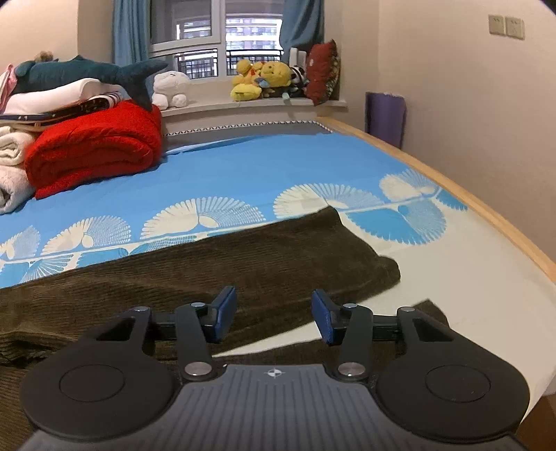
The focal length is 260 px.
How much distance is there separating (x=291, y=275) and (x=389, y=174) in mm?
515

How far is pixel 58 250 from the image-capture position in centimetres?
46.4

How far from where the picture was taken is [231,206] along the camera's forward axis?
604mm

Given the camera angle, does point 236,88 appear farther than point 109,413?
Yes

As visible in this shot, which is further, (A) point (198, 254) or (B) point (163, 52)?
(B) point (163, 52)

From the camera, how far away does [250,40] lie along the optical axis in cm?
169.6

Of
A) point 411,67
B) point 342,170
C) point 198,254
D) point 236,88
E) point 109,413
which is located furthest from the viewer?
point 236,88

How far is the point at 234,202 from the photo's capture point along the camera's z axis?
24.28 inches

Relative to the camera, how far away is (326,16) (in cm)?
117.5

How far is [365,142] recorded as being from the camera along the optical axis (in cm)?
96.3

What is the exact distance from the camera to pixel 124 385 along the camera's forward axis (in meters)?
0.046

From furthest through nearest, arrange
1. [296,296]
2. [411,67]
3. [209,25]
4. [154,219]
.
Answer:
[209,25] > [411,67] > [154,219] > [296,296]

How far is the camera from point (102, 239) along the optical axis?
50.1cm

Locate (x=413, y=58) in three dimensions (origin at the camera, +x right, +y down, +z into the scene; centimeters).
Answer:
(68.2, -86.7, 93.2)

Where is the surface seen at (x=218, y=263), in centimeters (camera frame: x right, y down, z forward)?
(-9.3, 5.0, 42.5)

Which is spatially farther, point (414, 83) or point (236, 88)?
point (236, 88)

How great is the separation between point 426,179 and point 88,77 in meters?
1.284

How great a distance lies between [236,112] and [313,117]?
0.433 metres

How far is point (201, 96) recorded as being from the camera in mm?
1378

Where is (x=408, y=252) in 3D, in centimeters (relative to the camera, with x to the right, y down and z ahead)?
(25.1, 3.5, 44.5)

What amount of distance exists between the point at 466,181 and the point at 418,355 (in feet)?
3.739

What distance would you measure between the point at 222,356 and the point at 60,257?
45.9cm

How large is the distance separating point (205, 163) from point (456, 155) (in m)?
1.024
